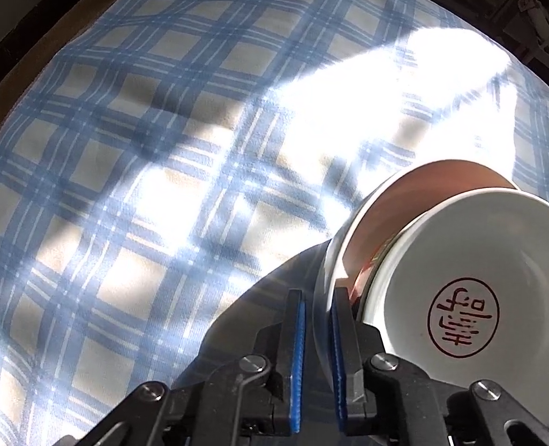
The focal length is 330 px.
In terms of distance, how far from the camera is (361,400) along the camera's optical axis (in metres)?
0.069

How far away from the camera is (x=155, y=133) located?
17.8cm

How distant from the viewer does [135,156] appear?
0.174m

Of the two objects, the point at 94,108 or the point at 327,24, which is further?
the point at 327,24

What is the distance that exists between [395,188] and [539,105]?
272mm

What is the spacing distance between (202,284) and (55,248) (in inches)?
3.51

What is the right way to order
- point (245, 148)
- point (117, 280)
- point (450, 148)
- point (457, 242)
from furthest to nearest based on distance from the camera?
point (450, 148) → point (245, 148) → point (117, 280) → point (457, 242)

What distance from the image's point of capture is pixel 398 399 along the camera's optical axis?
2.48 inches

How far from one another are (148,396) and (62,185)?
15.1 centimetres

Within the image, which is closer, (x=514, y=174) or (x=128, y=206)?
(x=128, y=206)

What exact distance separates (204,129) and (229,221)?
0.184ft

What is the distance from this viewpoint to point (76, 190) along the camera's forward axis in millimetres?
167

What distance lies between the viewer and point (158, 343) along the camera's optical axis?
144 mm

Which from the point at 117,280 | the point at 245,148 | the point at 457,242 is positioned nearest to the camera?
the point at 457,242

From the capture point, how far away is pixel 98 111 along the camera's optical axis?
0.182 meters

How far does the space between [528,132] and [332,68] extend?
193mm

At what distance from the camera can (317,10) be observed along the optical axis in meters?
0.225

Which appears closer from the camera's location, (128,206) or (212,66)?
(128,206)

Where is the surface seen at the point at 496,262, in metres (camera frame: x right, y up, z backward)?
(0.101, -0.019, -0.127)

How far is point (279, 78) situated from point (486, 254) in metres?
0.156

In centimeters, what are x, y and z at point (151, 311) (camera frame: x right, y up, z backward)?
(-6.0, -4.2, -14.8)

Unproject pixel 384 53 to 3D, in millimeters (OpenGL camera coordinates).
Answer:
(82, 132, -222)

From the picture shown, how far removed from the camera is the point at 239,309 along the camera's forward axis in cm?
15.3
